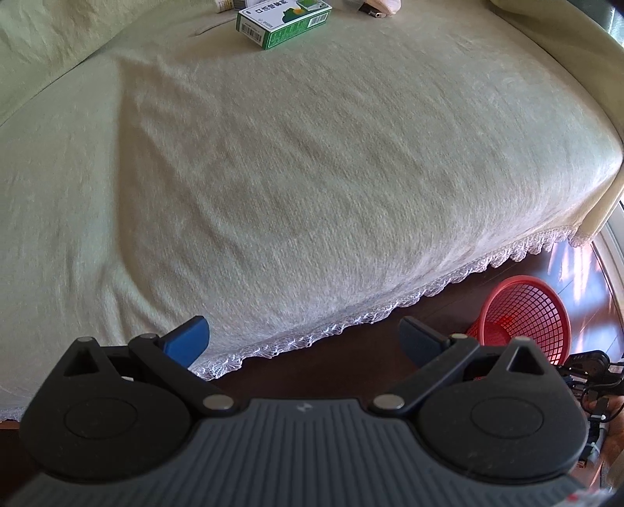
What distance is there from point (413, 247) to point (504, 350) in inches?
6.22

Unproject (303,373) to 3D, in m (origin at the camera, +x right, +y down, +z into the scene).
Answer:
(-0.006, 0.241, 0.502)

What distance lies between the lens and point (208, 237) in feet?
0.682

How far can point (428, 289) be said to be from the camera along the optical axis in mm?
456

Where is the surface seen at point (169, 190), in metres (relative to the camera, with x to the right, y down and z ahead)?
(-0.116, -0.045, 0.224)

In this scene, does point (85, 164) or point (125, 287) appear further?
point (85, 164)

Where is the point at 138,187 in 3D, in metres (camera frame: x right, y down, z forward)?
(-0.153, -0.051, 0.230)

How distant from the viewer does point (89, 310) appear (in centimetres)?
18.9

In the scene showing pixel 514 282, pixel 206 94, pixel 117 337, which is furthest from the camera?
pixel 514 282

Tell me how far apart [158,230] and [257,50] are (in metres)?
0.235

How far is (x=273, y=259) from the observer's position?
0.208 m

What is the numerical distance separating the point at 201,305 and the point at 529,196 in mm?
332

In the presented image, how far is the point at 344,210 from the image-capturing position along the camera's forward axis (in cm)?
21.4

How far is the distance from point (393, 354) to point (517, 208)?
1.243ft

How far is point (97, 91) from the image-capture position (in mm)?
309

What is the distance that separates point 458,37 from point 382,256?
0.397m

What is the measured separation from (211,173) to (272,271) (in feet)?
0.312

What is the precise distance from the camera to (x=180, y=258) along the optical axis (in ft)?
0.673

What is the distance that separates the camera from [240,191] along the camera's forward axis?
0.218 meters

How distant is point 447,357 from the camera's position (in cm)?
7.7

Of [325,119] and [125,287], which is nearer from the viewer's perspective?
[125,287]

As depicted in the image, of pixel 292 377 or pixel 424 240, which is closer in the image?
pixel 424 240

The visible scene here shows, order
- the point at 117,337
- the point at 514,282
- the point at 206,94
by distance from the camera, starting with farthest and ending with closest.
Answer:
the point at 514,282 → the point at 206,94 → the point at 117,337
